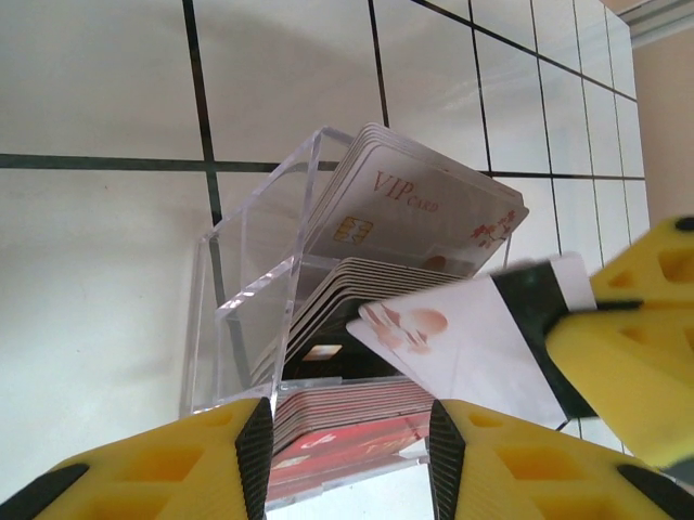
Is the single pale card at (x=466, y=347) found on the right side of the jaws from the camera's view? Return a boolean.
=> true
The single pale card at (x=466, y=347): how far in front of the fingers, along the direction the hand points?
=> ~2.5 centimetres
